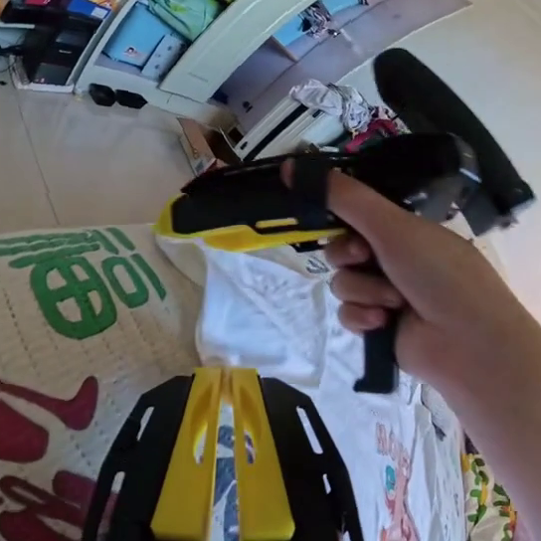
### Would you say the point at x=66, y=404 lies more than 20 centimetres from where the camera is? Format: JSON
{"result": false}

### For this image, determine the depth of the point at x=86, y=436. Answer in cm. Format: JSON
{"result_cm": 9.4}

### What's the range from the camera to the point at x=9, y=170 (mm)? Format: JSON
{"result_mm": 646}

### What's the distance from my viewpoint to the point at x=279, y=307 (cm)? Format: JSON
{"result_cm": 30.6}

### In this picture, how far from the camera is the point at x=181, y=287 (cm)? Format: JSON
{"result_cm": 21.2}

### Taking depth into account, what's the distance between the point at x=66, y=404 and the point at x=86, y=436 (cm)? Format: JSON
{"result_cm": 1.8}

